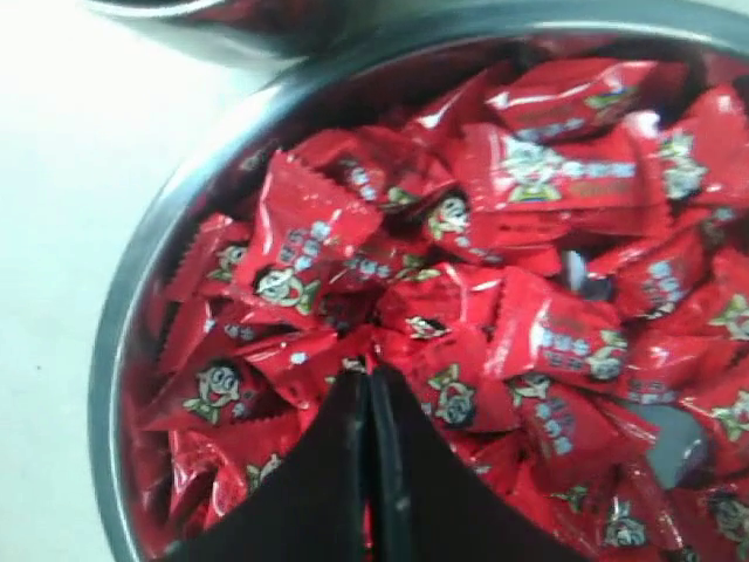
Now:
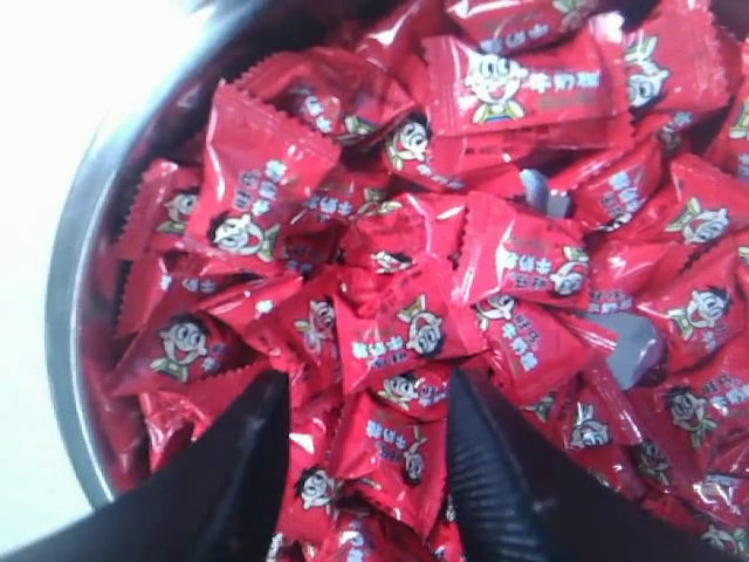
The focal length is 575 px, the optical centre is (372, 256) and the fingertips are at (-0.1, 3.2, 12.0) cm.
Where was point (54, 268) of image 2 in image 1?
[109, 303]
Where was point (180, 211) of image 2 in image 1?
[230, 261]
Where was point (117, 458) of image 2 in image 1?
[140, 495]
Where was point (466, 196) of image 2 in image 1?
[502, 270]
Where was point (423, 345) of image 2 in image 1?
[451, 416]
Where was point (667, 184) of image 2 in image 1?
[710, 278]
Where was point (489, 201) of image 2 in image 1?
[526, 278]
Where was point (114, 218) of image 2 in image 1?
[169, 261]
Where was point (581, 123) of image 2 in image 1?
[615, 210]
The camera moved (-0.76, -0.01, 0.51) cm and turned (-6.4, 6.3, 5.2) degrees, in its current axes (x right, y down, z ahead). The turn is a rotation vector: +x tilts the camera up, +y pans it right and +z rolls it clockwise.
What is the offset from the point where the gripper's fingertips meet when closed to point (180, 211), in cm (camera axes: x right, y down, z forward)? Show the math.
Same point in image 1: (230, 261)
Lens distortion: small, but there's too little parallax to triangulate reliably
Depth ≈ 14.4 cm
Right of the camera = (x − centre x) × depth / focal length = (180 − 372) × 14.4 / 575 = -4.8 cm
Down from the camera = (y − centre y) × depth / focal length = (211 − 256) × 14.4 / 575 = -1.1 cm
From the fingertips = (right, down, depth) − fingertips = (-4.8, -1.1, 14.4) − (-0.1, 3.2, 12.0) = (-4.7, -4.3, 2.4) cm
If I closed now, would that point be between the fingertips? no
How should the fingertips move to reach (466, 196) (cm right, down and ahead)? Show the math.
Same point in image 1: (502, 270)
Lens distortion: small
Corrected for the turn = (502, 270) rotated by (6.4, -6.3, -5.2) degrees = (435, 197)
Shift in x = 435 − 466 = -31 px
Pixels from centre = 435 − 372 = 63 px
Depth = (focal length × move right − pixels from centre × move ahead) / shift = (575 × (-0.76) − 63 × 0.51) / (-31) = (-437 − 32.13) / (-31) = -469.13 / (-31) = 15.1 cm
Right of the camera = (x − centre x) × depth / focal length = (466 − 372) × 15.1 / 575 = 2.5 cm
Down from the camera = (y − centre y) × depth / focal length = (196 − 256) × 15.1 / 575 = -1.6 cm
From the fingertips = (right, down, depth) − fingertips = (2.5, -1.6, 15.1) − (-0.1, 3.2, 12.0) = (2.6, -4.8, 3.1) cm
If I closed now, would that point be between the fingertips? no
